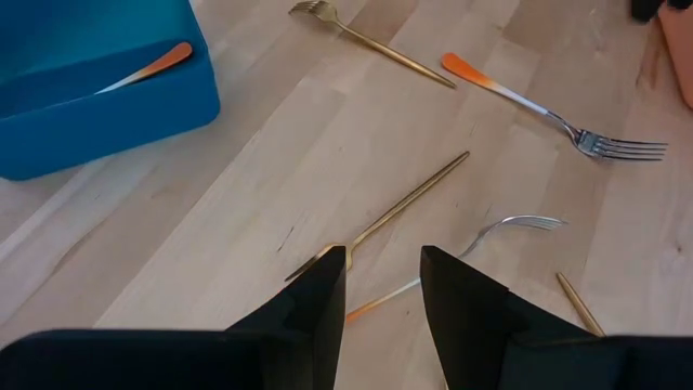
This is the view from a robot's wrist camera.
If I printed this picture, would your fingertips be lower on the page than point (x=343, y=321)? No.
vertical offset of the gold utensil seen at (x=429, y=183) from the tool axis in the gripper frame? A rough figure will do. 3 cm down.
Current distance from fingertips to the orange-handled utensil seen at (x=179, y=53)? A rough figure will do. About 31 cm.
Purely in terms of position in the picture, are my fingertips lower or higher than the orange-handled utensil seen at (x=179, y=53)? Lower.
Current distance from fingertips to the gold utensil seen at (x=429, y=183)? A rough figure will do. About 19 cm.
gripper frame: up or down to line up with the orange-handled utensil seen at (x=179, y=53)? Up.
